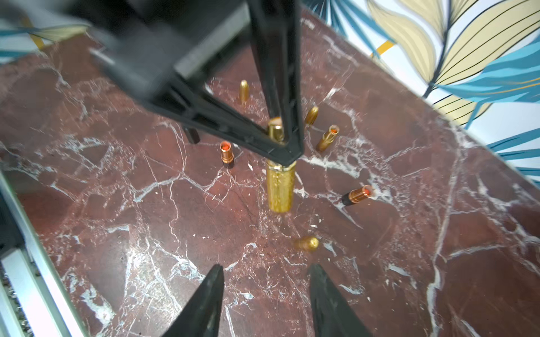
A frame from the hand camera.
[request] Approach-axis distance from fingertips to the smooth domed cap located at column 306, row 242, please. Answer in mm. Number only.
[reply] 118
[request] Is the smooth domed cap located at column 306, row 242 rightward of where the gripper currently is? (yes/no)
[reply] Yes
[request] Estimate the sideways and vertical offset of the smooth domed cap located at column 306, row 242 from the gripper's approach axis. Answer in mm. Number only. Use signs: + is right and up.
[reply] 53, -105
